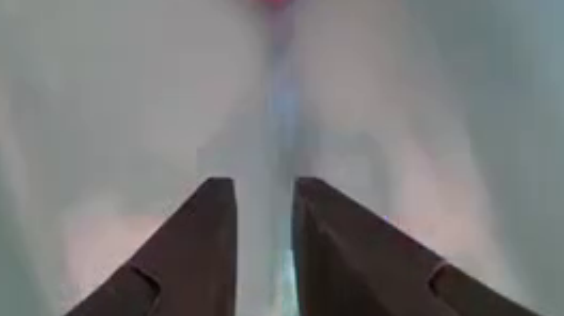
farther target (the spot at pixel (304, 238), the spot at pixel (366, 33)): the spot at pixel (366, 33)
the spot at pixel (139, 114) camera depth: 23.0 cm
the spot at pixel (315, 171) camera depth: 23.4 cm
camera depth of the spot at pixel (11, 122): 22.8 cm
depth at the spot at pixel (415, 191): 23.5 cm
